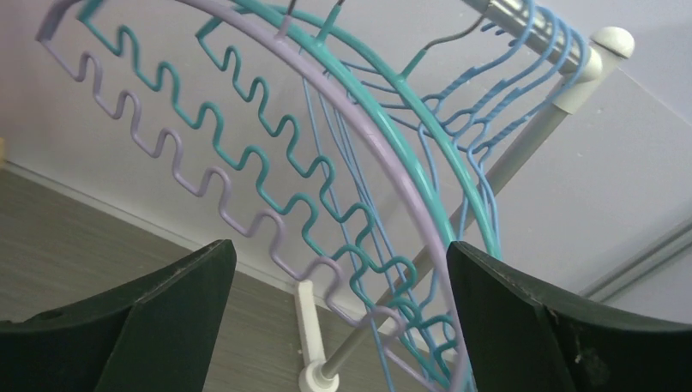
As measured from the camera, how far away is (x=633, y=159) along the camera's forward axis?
1.774 ft

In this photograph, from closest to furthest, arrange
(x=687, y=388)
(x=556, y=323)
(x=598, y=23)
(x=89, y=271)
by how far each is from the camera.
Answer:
1. (x=687, y=388)
2. (x=556, y=323)
3. (x=598, y=23)
4. (x=89, y=271)

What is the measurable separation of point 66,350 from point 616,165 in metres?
0.67

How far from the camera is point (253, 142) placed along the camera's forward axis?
561 mm

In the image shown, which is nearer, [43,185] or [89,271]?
[89,271]

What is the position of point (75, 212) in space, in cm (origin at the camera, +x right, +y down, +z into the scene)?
(-42.7, 2.6, 57.7)

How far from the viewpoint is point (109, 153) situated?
579 millimetres

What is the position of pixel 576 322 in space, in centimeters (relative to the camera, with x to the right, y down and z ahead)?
(4.2, 2.3, 6.7)

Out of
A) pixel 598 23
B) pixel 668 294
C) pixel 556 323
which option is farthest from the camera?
pixel 668 294

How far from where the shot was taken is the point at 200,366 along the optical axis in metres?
0.11

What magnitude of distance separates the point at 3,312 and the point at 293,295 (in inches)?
15.80

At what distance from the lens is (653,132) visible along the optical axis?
51.8cm

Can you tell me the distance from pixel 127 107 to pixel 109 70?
53 millimetres

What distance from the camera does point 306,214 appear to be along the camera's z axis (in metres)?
0.63

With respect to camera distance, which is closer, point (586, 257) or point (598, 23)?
point (598, 23)

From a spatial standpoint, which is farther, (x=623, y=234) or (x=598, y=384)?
(x=623, y=234)

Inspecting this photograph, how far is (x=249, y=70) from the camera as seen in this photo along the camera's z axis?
1.652 ft

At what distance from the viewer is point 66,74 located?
1.691ft

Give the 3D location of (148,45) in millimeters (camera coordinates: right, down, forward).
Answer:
(-261, -199, 490)

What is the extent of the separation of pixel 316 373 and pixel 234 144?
1.221ft

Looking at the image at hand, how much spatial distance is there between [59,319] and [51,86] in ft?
2.01

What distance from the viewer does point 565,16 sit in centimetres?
44.9

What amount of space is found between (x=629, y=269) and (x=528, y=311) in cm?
70.2
